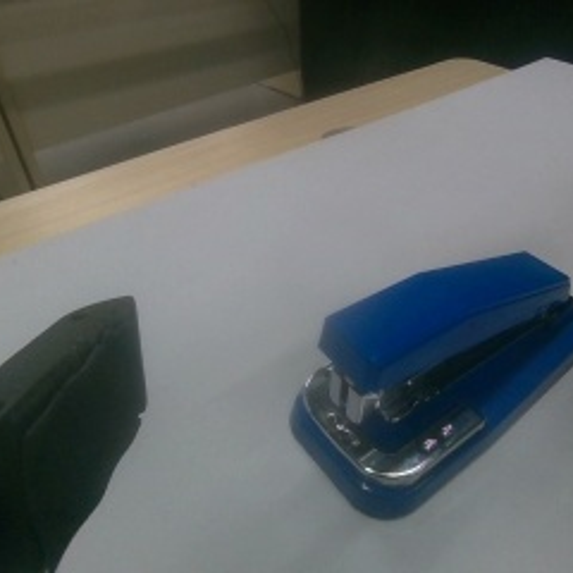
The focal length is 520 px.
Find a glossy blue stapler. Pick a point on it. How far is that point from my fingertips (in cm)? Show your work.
Where the fingertips would meet: at (359, 321), depth ≈ 11.4 cm
Glossy blue stapler: at (450, 349), depth ≈ 16.4 cm
Ahead = object depth - fingertip depth = 16.4 - 11.4 = 5.0 cm
Right of the fingertips ≈ 3.3 cm
Down from the fingertips ≈ 1.2 cm
Distance = √(ahead² + right² + down²) = √(5.0² + 3.3² + 1.2²) = 6.1 cm
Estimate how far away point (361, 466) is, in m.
0.164
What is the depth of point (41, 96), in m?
1.243
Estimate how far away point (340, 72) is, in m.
1.219
